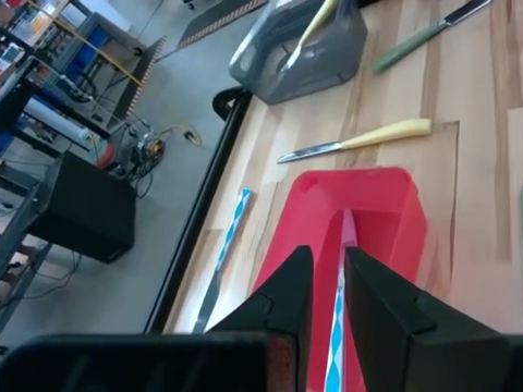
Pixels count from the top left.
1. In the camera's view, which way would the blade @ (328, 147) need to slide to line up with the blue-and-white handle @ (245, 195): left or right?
Left
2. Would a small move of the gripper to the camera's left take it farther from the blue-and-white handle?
No
